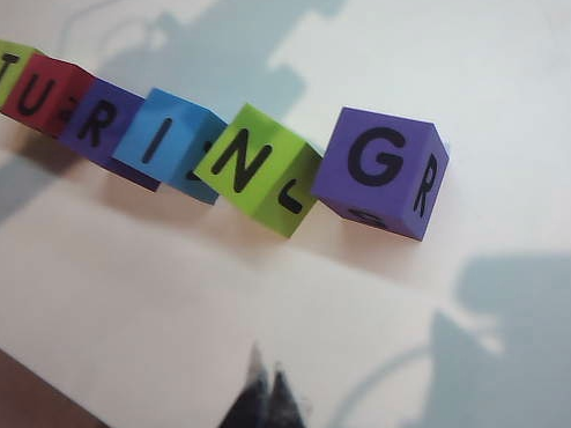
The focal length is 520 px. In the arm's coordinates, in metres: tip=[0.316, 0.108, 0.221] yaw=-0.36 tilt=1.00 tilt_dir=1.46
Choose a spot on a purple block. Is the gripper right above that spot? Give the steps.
Purple block: pixel (382, 171)
Going straight down, the gripper lands at: (443, 397)
Offset right in the picture ≈ -0.013 m
Offset up in the picture ≈ 0.101 m
Picture right, in the arm's axes = (cos(yaw), sin(yaw)) = (cos(-0.36), sin(-0.36)) = (0.936, -0.352)
Picture up, in the arm's axes = (-sin(yaw), cos(yaw)) = (0.352, 0.936)
Move = offset right × picture right + offset up × picture up = -0.013 × (0.936, -0.352) + 0.101 × (0.352, 0.936) = (0.023, 0.099) m
Goal = tip + move = (0.316, 0.108) + (0.023, 0.099) = (0.339, 0.207) m
Length of the move = √(0.023² + 0.099²) = 0.102 m
Lined up (within 0.02 m)? 0.102 ≥ 0.02, so no
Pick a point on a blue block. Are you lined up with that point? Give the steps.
Blue block: pixel (173, 131)
Going straight down, the gripper lands at: (443, 397)
Offset right in the picture ≈ -0.139 m
Offset up in the picture ≈ 0.144 m
Picture right, in the arm's axes = (cos(yaw), sin(yaw)) = (cos(-0.36), sin(-0.36)) = (0.936, -0.352)
Picture up, in the arm's axes = (-sin(yaw), cos(yaw)) = (0.352, 0.936)
Move = offset right × picture right + offset up × picture up = -0.139 × (0.936, -0.352) + 0.144 × (0.352, 0.936) = (-0.079, 0.184) m
Goal = tip + move = (0.316, 0.108) + (-0.079, 0.184) = (0.237, 0.292) m
Length of the move = √((-0.079)² + 0.184²) = 0.200 m
Lined up (within 0.02 m)? 0.200 ≥ 0.02, so no
